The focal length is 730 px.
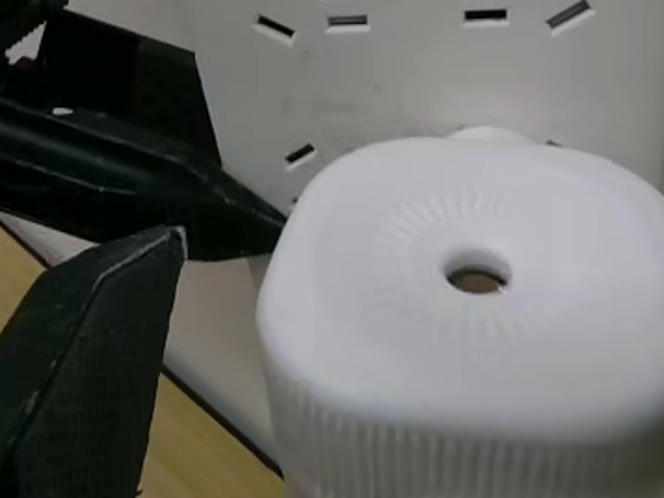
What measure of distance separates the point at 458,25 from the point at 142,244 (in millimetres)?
56

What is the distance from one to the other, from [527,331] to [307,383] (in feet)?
0.084

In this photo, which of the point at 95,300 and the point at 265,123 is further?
the point at 265,123

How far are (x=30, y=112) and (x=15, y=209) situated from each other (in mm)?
19

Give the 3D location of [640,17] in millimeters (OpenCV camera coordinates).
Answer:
(45, -34, 100)

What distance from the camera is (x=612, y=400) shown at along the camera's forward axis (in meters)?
0.077

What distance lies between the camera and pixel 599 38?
0.338 feet

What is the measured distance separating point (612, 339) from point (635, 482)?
16mm

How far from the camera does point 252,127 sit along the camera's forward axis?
0.126 metres

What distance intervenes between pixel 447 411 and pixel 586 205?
37mm

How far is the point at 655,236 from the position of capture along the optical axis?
90 millimetres

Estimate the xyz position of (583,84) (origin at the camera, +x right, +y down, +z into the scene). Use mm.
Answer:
(39, -25, 108)

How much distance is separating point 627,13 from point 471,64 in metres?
0.024

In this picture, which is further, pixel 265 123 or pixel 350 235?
pixel 265 123

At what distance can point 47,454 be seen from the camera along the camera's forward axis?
2.63 inches

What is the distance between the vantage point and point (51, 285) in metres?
0.081

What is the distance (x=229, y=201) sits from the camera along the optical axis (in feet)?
0.424

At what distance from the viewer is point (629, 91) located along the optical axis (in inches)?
4.24

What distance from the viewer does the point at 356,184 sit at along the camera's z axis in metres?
0.102

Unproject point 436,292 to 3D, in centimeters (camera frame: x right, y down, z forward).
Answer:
(1.3, 0.5, 8.9)

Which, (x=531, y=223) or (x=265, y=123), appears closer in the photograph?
(x=531, y=223)
